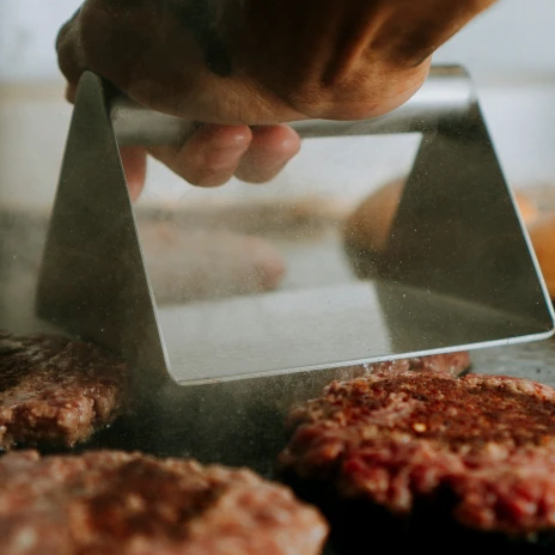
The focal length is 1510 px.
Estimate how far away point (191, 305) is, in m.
0.47
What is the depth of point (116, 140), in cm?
46.3
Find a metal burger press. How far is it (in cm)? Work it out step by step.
Position in the image: (321, 324)
Edge pixels: (44, 260), (532, 252)
Size in pixels = √((532 − 44)² + (260 − 252)²) = 488 px
Actual size ≈ 15.5 cm
Depth = focal length × actual size ÷ size in pixels = 1510 × 15.5 ÷ 488 = 48.0 cm
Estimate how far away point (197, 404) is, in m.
0.44
